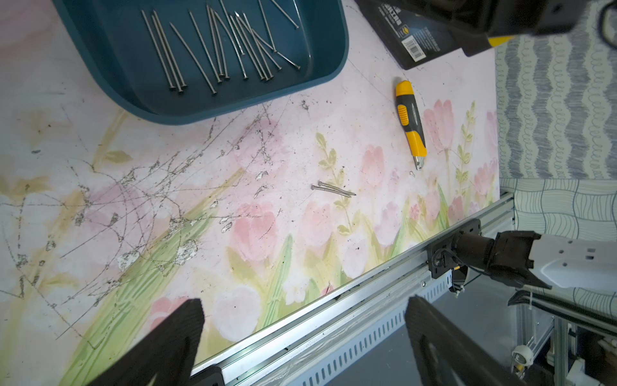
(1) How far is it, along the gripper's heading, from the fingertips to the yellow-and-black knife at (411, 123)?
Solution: The forward offset of the yellow-and-black knife at (411, 123) from the gripper's fingertips along the gripper's pointing direction is 32.8 centimetres.
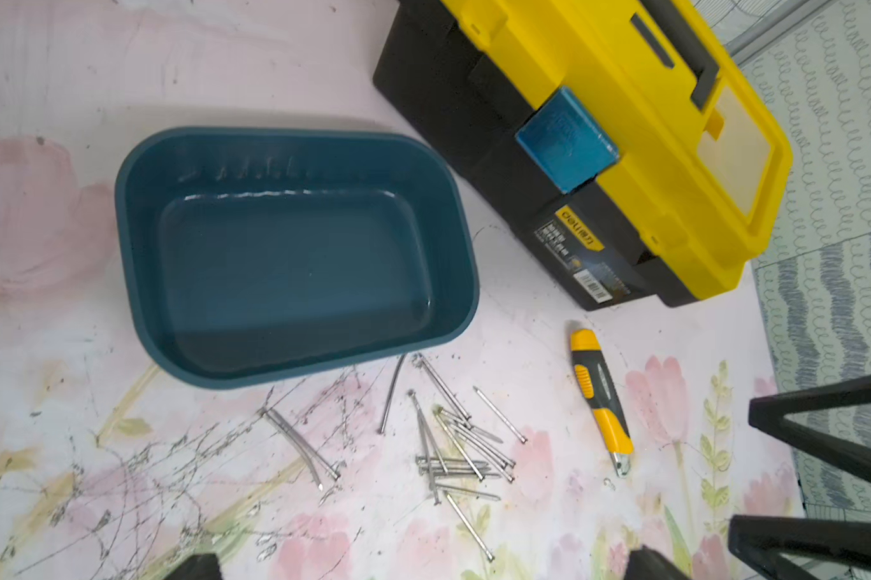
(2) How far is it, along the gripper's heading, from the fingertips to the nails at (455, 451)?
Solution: The forward offset of the nails at (455, 451) from the gripper's fingertips along the gripper's pointing direction is 24.4 centimetres.
